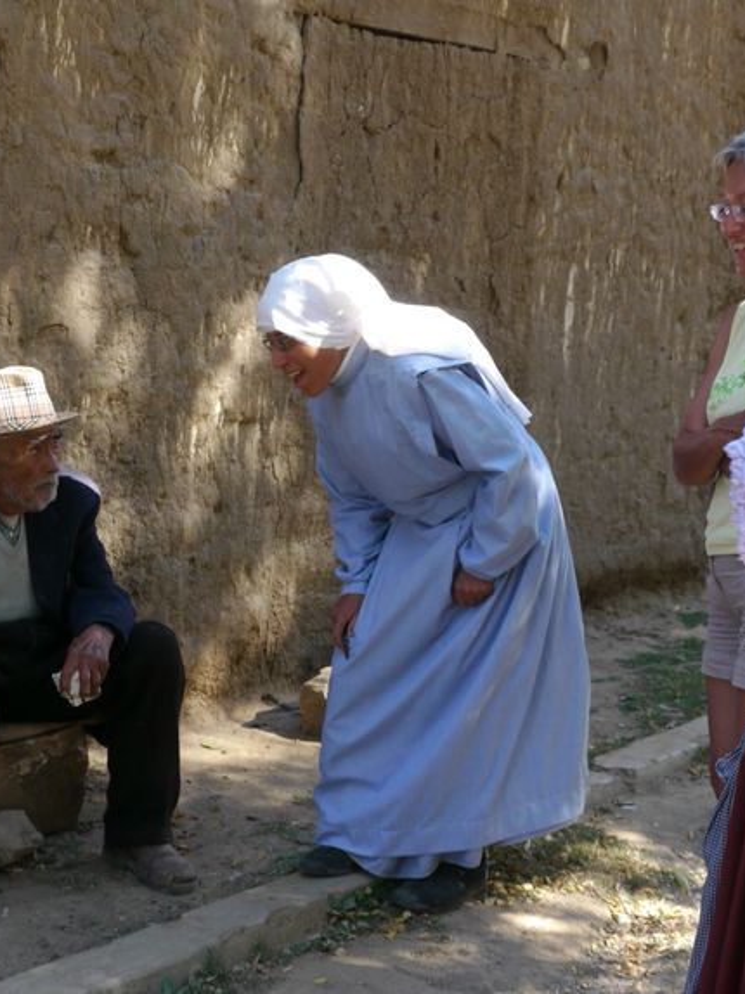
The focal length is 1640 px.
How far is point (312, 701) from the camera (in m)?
5.324
